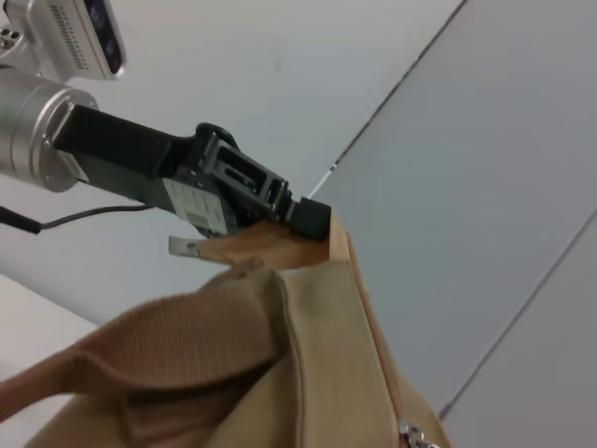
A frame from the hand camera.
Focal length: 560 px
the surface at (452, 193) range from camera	26.6 in
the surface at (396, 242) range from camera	27.3 in
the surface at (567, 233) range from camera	22.7 in
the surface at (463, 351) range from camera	23.0 in
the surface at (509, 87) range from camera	27.5 in
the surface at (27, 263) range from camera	27.9 in
